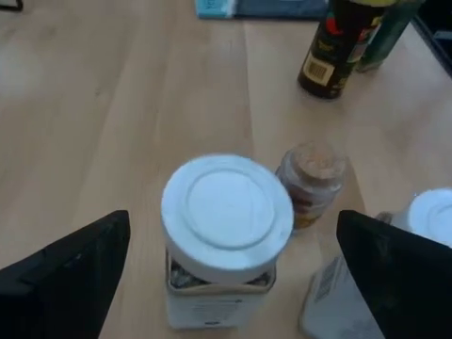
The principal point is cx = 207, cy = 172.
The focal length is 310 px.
Relative to the point where the closed fingertips meet, find the position of the tan-lidded spice jar along the camera axes x right, y down, z forward. Give the answer in cm.
(4.9, -1.9, 6.4)
How many cm is the white lid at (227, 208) from the camera along each axis? The axes are x right, y down, z forward; give signed x, y, z.
(0.6, 1.2, 9.9)
